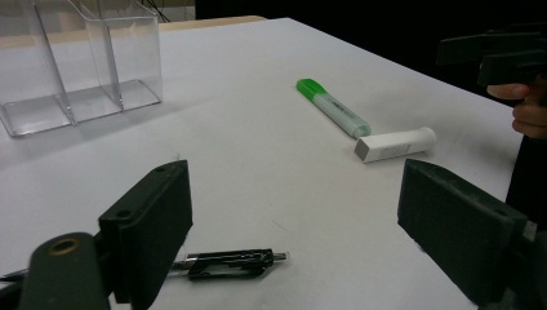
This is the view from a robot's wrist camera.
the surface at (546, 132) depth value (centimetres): 27
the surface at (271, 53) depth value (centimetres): 46
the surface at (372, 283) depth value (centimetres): 18
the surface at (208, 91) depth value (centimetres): 33
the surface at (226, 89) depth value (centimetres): 34
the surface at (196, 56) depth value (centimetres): 40
